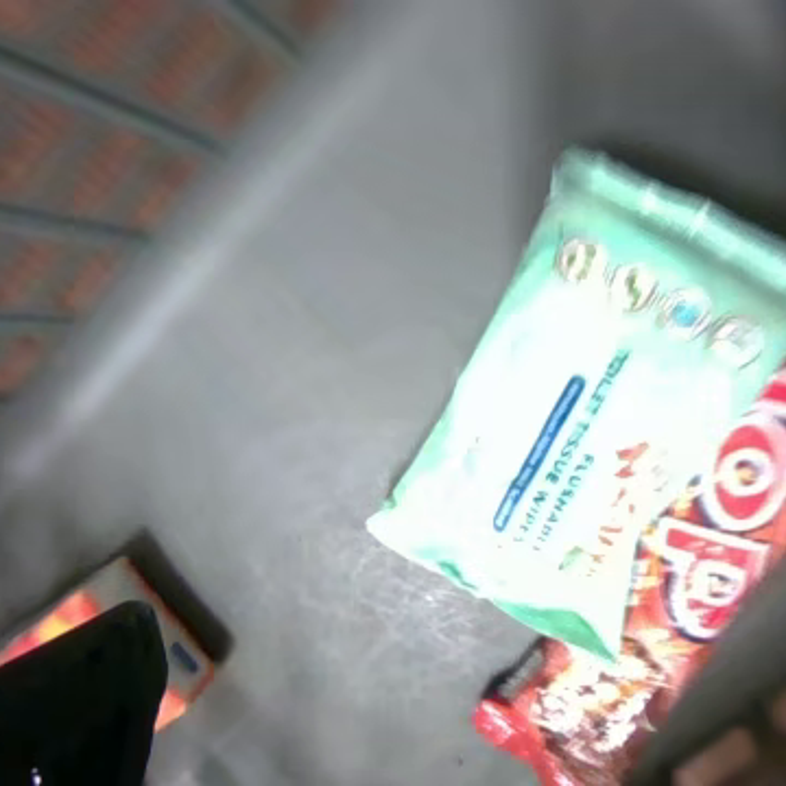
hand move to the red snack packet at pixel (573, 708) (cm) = right 2.4; down 11.2; forward 8.3
